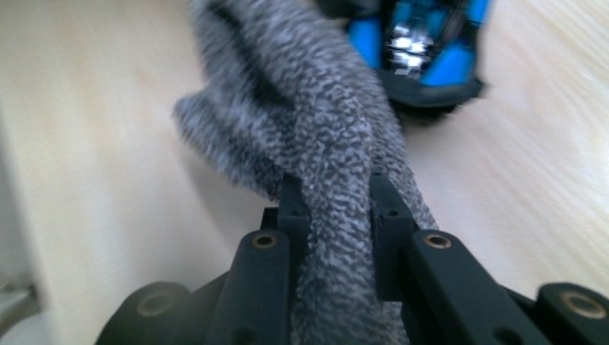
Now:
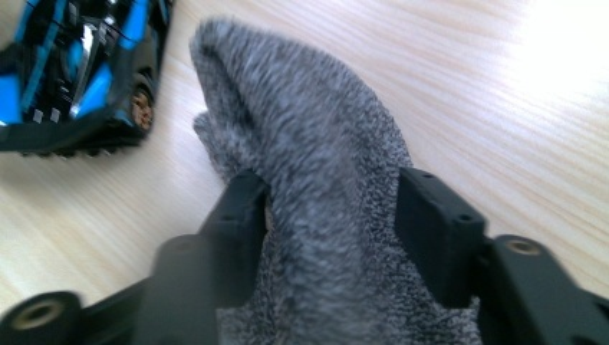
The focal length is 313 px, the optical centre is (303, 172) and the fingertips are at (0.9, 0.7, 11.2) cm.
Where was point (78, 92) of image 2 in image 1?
[436, 58]
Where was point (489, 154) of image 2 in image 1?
out of view
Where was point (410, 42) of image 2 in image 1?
out of view
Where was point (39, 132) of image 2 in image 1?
[402, 86]
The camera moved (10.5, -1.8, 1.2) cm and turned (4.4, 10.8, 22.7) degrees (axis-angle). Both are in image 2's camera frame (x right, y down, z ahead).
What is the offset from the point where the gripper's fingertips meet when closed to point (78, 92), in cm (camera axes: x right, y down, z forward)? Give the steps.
In image 1: (436, 58)
Lens distortion: small
Corrected for the turn = (436, 58) rotated by (-4.4, -10.8, -22.7) degrees = (325, 60)
Parallax in x = 325 - 78 = 247 px
Pixels from centre = 325 - 303 = 22 px
Depth = (focal length · move right - pixels from centre · move ahead) / parallax = (313 · 10.5 - 22 · 1.2) / 247 = (3286.5 - 26.4) / 247 = 3260.1 / 247 = 13.2 cm
Right of the camera = (x - centre x) · depth / focal length = (78 - 303) · 13.2 / 313 = -9.5 cm
Down from the camera = (y - centre y) · depth / focal length = (92 - 172) · 13.2 / 313 = -3.4 cm
From the fingertips = (right, down, depth) - fingertips = (-9.5, -3.4, 13.2) - (0.9, 0.7, 11.2) = (-10.4, -4.1, 2.0) cm
Between the fingers? no
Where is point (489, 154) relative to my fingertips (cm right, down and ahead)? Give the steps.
In image 1: out of view, so can't triangulate
Estimated depth ≈ 15.2 cm
Right of the camera = (x - centre x) · depth / focal length = (489 - 303) · 15.2 / 313 = 9.0 cm
Down from the camera = (y - centre y) · depth / focal length = (154 - 172) · 15.2 / 313 = -0.9 cm
From the fingertips = (right, down, depth) - fingertips = (9.0, -0.9, 15.2) - (0.9, 0.7, 11.2) = (8.1, -1.6, 4.0) cm
Between the fingers? no
